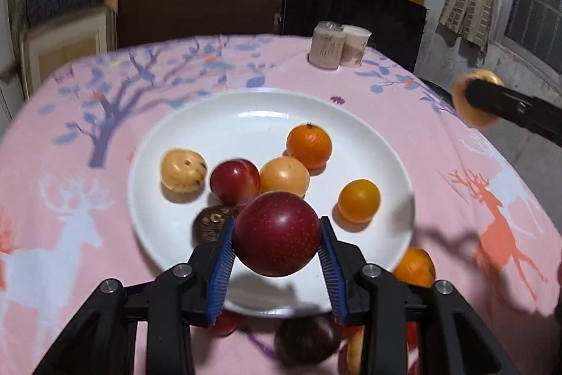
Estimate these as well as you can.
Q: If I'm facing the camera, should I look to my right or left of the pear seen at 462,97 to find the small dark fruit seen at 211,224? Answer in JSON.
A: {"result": "right"}
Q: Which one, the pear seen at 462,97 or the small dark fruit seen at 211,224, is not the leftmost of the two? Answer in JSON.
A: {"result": "the pear"}
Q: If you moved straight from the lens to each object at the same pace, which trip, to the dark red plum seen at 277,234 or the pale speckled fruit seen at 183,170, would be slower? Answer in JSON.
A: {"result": "the pale speckled fruit"}
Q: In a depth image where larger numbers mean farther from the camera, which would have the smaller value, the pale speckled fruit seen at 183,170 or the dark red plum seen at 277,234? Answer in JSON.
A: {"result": "the dark red plum"}
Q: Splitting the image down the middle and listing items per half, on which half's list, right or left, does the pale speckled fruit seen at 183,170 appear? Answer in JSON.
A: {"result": "left"}
